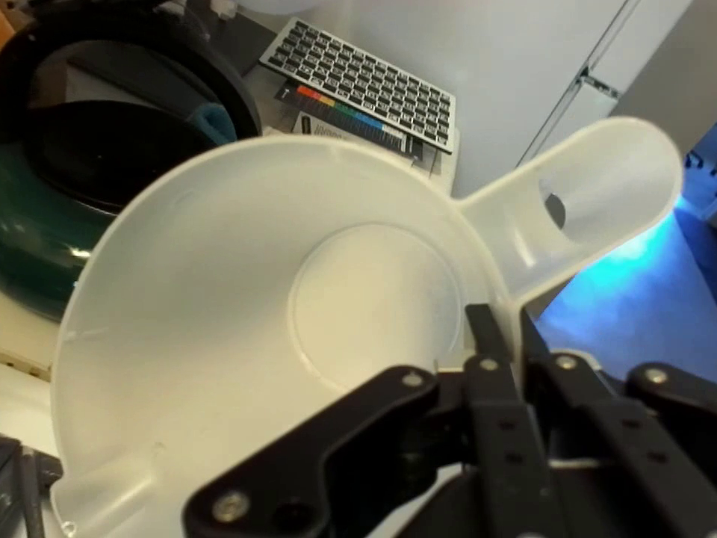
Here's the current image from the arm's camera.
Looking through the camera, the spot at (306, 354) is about 21.1 cm away.
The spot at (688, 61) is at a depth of 150.0 cm.
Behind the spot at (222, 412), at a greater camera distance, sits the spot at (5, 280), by 18.0 cm.
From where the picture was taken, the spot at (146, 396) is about 19.8 cm away.
